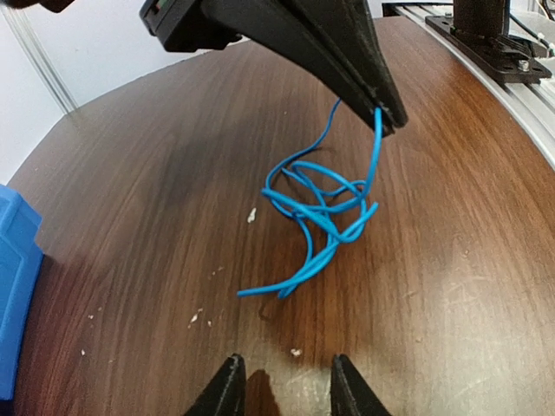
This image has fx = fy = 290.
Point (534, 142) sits 13.6 centimeters from the camera.
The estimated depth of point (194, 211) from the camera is 16.9 centimeters.
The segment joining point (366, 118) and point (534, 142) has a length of 14.2 centimeters.
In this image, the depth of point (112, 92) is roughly 45.1 centimeters.
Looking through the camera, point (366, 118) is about 9.1 centimeters away.
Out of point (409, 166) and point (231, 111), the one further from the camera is point (231, 111).
